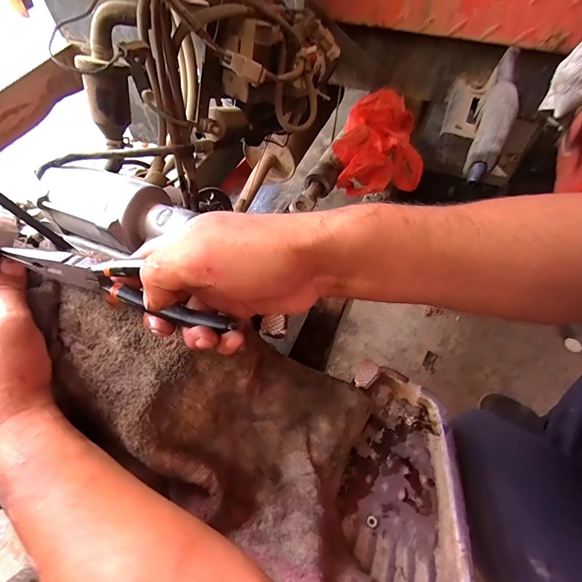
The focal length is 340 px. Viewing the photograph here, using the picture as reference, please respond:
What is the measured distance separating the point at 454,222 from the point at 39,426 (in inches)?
11.83

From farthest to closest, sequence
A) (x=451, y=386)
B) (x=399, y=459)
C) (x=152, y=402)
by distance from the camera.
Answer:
(x=451, y=386)
(x=399, y=459)
(x=152, y=402)

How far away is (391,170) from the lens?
555mm

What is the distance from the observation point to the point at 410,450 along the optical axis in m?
0.419

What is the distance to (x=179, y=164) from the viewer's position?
36.0cm

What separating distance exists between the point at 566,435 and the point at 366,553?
42.2 centimetres

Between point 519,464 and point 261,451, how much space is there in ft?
1.184

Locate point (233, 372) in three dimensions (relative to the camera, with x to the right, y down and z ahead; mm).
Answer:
(-55, 78, 319)

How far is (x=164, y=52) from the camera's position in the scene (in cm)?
29.2

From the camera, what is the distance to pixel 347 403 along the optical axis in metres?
0.400

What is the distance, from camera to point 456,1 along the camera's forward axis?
19.53 inches

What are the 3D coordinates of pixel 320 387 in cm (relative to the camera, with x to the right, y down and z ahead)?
(3.6, 12.0, 41.4)

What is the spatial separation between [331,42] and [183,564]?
21.56 inches

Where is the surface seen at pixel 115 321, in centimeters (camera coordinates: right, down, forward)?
(-14.8, 2.6, 28.3)

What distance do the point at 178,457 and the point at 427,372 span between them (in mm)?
662

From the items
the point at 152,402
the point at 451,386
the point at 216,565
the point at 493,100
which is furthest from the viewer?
the point at 451,386

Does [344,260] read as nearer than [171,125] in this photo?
Yes

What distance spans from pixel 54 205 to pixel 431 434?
0.488m

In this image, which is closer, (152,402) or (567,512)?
(152,402)

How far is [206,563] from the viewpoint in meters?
0.196

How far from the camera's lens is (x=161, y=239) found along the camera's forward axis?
8.73 inches

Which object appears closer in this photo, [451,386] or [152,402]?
[152,402]

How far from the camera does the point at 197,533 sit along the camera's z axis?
0.211 meters
